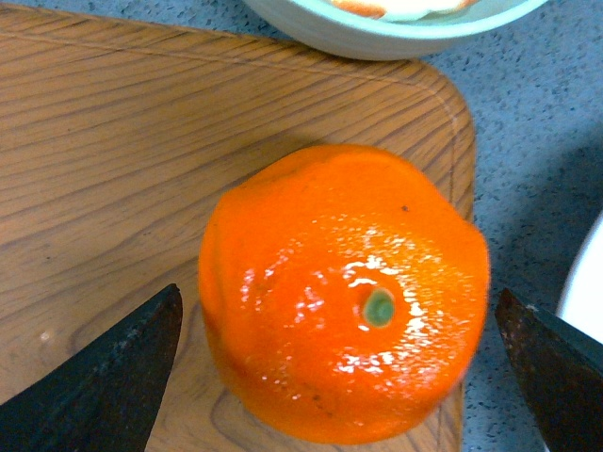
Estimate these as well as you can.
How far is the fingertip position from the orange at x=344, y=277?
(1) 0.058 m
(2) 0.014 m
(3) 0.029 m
(3) 0.029 m
